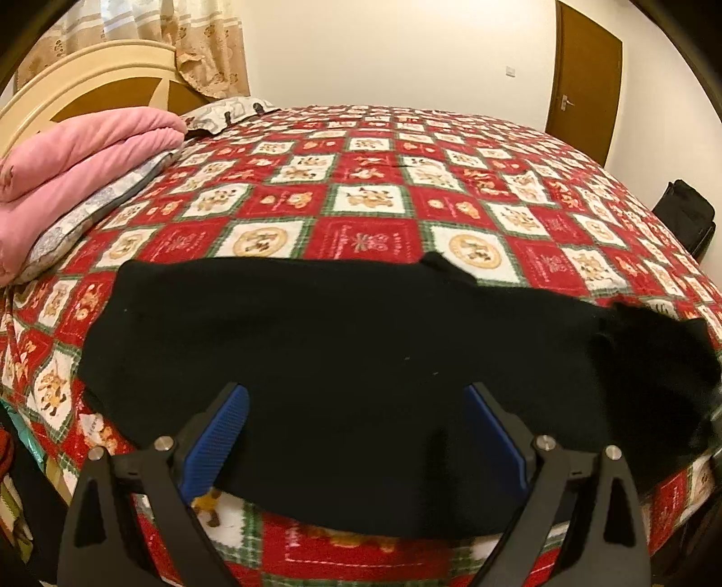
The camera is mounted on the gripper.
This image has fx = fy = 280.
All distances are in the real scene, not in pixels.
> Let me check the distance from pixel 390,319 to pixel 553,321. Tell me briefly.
Just about 12.0 centimetres.
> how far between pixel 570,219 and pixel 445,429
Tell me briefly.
Close to 38.4 centimetres.
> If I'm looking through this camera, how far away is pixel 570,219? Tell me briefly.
It's roughly 30.3 centimetres from the lens.
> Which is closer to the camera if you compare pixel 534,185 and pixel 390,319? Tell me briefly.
Pixel 390,319 sits closer.
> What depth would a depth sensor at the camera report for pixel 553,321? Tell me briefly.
15.7 centimetres from the camera.
